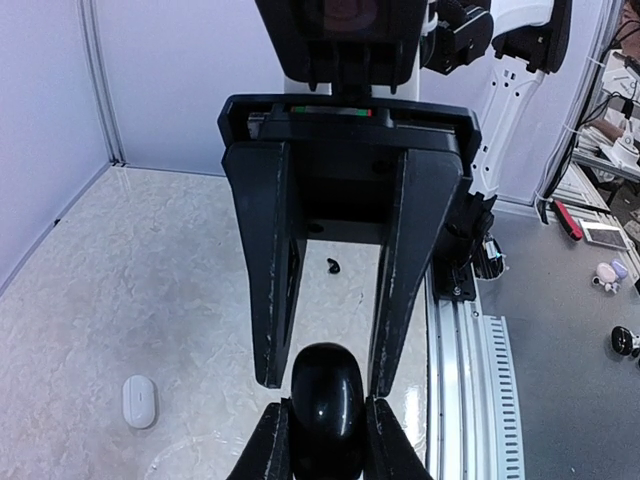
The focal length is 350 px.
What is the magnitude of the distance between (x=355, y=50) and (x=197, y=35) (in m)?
0.661

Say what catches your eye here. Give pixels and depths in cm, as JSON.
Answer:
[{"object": "case", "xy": [139, 400], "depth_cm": 34.5}]

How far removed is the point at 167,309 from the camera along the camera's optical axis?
467 millimetres

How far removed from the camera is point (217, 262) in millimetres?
541

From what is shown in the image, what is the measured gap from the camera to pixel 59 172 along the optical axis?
0.606 metres

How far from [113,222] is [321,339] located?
44.8cm

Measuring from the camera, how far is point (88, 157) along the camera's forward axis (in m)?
0.694

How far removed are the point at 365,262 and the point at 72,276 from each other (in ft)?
1.619

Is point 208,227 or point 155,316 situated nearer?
point 155,316

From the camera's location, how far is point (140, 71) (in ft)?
2.090

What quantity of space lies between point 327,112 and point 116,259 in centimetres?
53.9

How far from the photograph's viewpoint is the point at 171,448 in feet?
1.076

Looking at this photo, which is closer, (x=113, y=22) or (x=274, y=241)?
(x=274, y=241)

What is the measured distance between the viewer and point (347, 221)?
0.471 ft

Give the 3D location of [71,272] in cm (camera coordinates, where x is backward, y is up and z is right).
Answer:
(-49.6, -5.4, -42.4)

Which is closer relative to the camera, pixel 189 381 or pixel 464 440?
pixel 464 440

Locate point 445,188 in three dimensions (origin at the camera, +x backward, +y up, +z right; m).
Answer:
(-0.103, 0.016, 0.038)

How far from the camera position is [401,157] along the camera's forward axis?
107 mm
